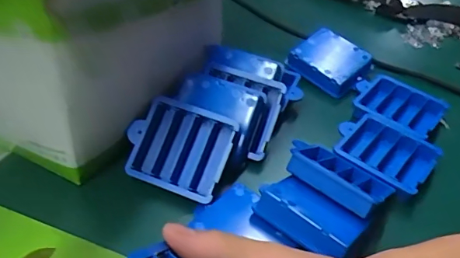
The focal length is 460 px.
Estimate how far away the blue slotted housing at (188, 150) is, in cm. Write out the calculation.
Opposite edges: (127, 129), (224, 166)
Physical span ≈ 7.8 cm
Span in the image = √((224 - 127)² + (166 - 129)²) = 104 px
Depth = focal length · physical span / span in the image = 460 · 7.8 / 104 = 34.5 cm
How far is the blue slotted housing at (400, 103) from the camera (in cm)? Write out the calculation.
Opposite edges: (355, 86), (444, 113)
Physical span ≈ 8.6 cm
Span in the image = √((444 - 355)² + (113 - 86)²) = 93 px
Depth = focal length · physical span / span in the image = 460 · 8.6 / 93 = 42.5 cm
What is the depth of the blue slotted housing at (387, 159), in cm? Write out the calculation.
Opposite edges: (339, 129), (426, 178)
Physical span ≈ 8.2 cm
Span in the image = √((426 - 339)² + (178 - 129)²) = 100 px
Depth = focal length · physical span / span in the image = 460 · 8.2 / 100 = 37.7 cm
